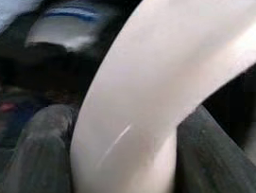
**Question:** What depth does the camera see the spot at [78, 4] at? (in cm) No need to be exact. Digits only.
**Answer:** 102

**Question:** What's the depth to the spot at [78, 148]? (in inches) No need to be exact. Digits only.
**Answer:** 3

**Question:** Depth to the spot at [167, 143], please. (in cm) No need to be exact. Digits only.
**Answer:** 6

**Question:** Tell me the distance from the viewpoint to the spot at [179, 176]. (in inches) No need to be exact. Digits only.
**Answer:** 3

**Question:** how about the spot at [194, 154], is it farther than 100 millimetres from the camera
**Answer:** No.

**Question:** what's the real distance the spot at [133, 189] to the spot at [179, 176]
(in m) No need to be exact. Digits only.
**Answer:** 0.01

